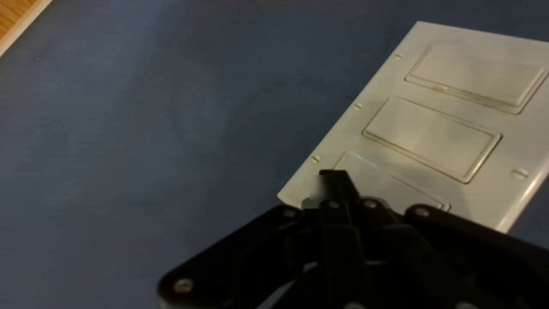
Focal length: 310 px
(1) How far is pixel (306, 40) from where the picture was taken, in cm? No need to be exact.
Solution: The depth is 28 centimeters.
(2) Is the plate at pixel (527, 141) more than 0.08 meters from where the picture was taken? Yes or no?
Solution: Yes.
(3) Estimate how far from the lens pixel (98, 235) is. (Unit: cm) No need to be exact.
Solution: Roughly 30 centimeters from the viewpoint.
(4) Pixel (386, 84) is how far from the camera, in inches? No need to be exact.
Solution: Pixel (386, 84) sits about 8 inches away.
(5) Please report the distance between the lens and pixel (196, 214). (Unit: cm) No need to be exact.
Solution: Roughly 25 centimeters.
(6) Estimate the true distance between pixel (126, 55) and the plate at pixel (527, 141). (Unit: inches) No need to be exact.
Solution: Around 19 inches, point to point.
